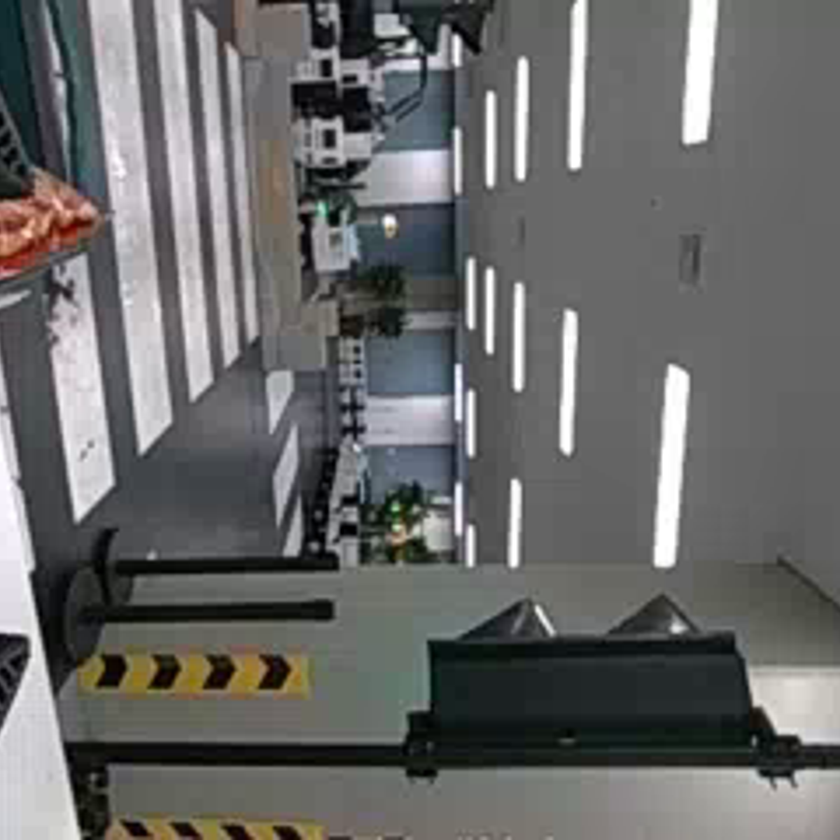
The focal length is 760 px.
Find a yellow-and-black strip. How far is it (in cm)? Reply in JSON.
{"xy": [176, 673], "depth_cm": 257.2}
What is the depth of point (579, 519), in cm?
621.6
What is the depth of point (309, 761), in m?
1.724
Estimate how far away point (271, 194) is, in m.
6.964
